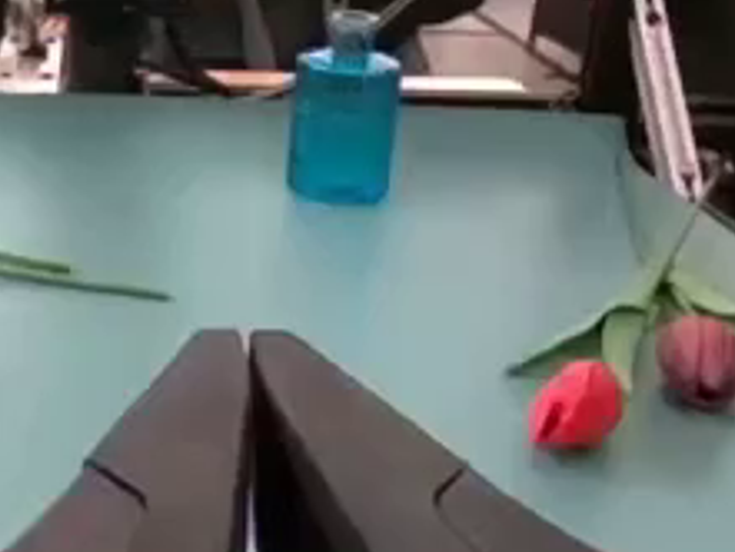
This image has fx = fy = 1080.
Please tell me the depth of the spot at pixel 543,407 as seen from the camera. Give it in meters.
Roughly 0.429 m
depth from camera for the spot at pixel 563,141
Give it in meters.
Roughly 0.786 m
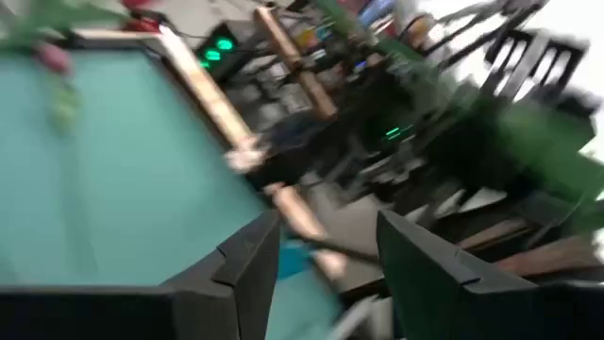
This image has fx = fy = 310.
Please tell me the depth of the spot at pixel 567,302 as seen from the camera. Give it in meters.
Roughly 0.038 m
depth from camera for the spot at pixel 190,258
Give it in meters.
Roughly 0.488 m
